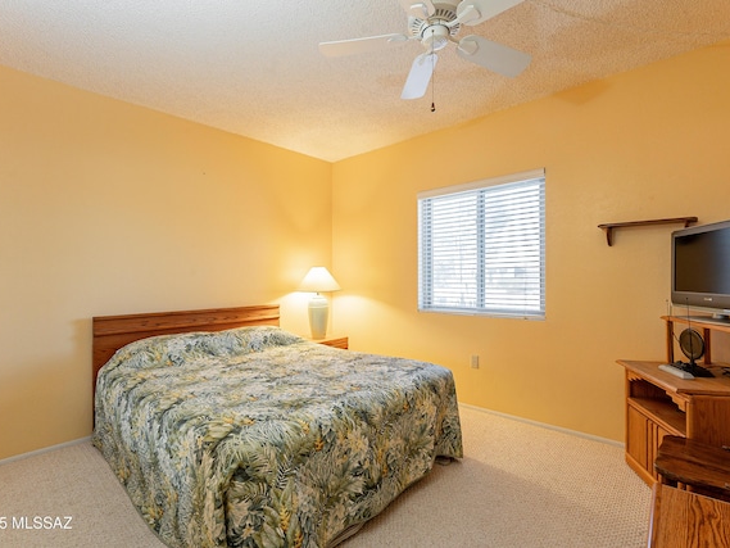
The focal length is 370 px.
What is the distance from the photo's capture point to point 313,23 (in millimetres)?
2100

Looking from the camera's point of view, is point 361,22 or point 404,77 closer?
point 361,22

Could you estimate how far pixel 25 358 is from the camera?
2.58 meters

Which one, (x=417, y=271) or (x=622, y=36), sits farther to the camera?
(x=417, y=271)

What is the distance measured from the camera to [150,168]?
125 inches

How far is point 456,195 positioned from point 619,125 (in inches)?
53.6

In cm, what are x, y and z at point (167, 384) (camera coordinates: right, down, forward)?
(-116, 65, 221)

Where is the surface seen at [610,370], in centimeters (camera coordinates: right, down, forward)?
(176, 69, 265)

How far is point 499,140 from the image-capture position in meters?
3.21

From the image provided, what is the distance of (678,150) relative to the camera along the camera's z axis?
2.39 meters

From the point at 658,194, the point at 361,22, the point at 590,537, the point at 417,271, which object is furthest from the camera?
the point at 417,271

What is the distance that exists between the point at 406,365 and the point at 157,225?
7.84ft

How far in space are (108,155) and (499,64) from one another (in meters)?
2.90

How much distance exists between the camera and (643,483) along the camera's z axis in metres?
2.14

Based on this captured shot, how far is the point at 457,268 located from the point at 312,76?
2.08m

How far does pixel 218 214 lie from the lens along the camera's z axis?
3575mm

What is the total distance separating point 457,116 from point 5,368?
3.89 m

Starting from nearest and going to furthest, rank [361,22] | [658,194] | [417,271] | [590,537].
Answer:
[590,537]
[361,22]
[658,194]
[417,271]

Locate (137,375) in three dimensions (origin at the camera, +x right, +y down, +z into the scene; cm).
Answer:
(-147, 66, 244)

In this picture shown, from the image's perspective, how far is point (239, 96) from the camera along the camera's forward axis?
2955mm

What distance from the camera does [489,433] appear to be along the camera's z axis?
2.90 m

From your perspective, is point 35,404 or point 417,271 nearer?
point 35,404

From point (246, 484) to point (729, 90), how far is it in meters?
3.36
